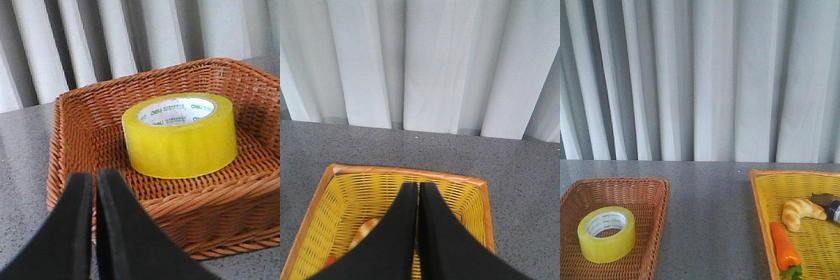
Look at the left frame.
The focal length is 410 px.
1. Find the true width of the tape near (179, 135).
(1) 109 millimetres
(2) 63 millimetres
1
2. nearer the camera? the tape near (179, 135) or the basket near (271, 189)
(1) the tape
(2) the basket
2
